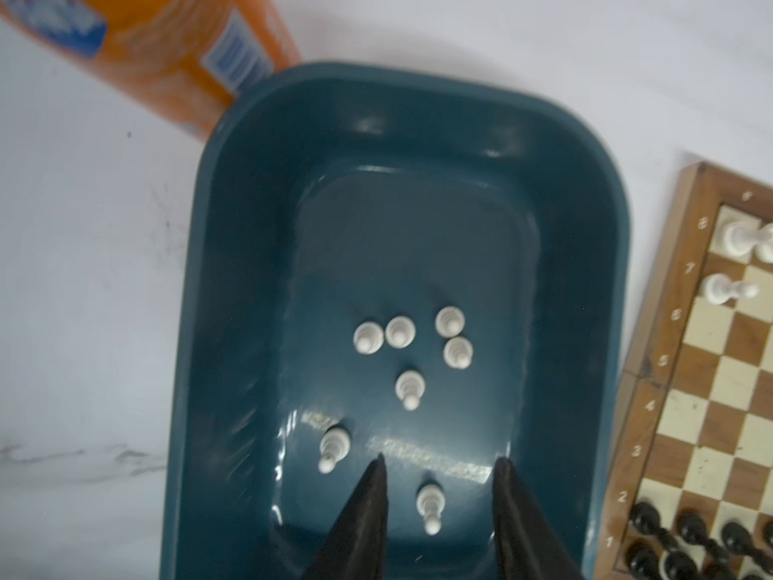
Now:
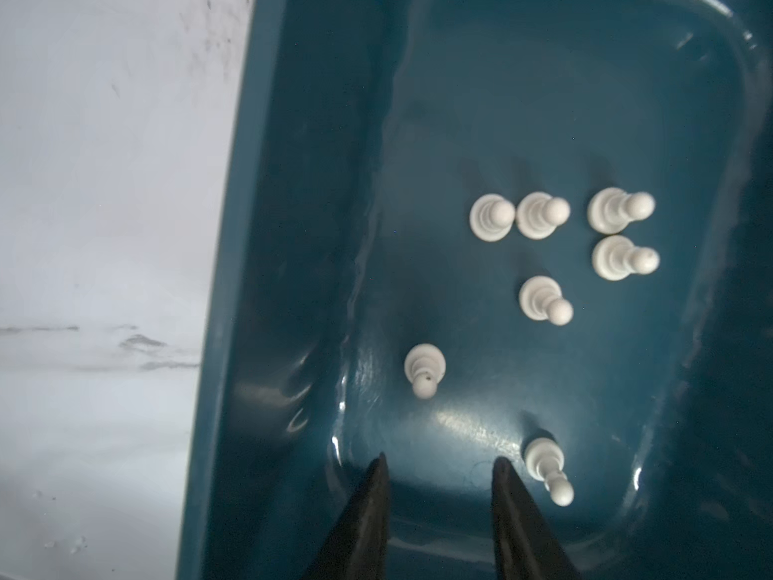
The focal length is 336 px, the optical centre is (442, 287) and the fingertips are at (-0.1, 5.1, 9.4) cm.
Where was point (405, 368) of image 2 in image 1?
[320, 449]
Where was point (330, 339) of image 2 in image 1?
[264, 435]
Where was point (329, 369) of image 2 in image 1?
[266, 457]
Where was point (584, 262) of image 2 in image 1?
[439, 357]
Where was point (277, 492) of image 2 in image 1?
[227, 553]
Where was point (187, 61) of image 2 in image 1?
[155, 262]
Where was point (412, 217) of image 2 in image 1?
[315, 343]
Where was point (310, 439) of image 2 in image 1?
[254, 510]
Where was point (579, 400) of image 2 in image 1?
[447, 454]
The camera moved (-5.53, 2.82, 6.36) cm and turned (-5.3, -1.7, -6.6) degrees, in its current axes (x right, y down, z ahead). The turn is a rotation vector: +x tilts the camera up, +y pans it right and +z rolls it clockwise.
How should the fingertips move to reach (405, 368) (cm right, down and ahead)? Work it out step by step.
Match in image 1: (320, 449)
Lens distortion: small
With the camera's turn undone = (320, 449) rotated by (5.3, 1.7, 6.6) degrees = (320, 397)
Disparity in x = 320 - 405 = -85 px
Pixels from centre = 320 - 442 = -122 px
Depth = (focal length × move right - pixels from centre × move ahead) / disparity = (336 × (-5.53) - (-122) × 6.36) / (-85) = (-1858.08 - (-775.92)) / (-85) = -1082.16 / (-85) = 12.7 cm
Right of the camera ≈ -1.4 cm
Down from the camera ≈ 2.9 cm
From the fingertips = (right, down, depth) - fingertips = (-1.4, 2.9, 12.7) - (-0.1, 5.1, 9.4) = (-1.3, -2.2, 3.3) cm
Between the fingers? no
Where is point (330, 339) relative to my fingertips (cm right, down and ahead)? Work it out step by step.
Match in image 1: (264, 435)
Lens distortion: small
With the camera's turn undone = (264, 435) rotated by (5.3, 1.7, 6.6) degrees = (269, 378)
Disparity in x = 269 - 330 = -61 px
Pixels from centre = 269 - 442 = -173 px
Depth = (focal length × move right - pixels from centre × move ahead) / disparity = (336 × (-5.53) - (-173) × 6.36) / (-61) = (-1858.08 - (-1100.28)) / (-61) = -757.8 / (-61) = 12.4 cm
Right of the camera = (x - centre x) × depth / focal length = (330 - 442) × 12.4 / 336 = -4.1 cm
Down from the camera = (y - centre y) × depth / focal length = (339 - 287) × 12.4 / 336 = 1.9 cm
From the fingertips = (right, down, depth) - fingertips = (-4.1, 1.9, 12.4) - (-0.1, 5.1, 9.4) = (-4.0, -3.2, 3.0) cm
Between the fingers? no
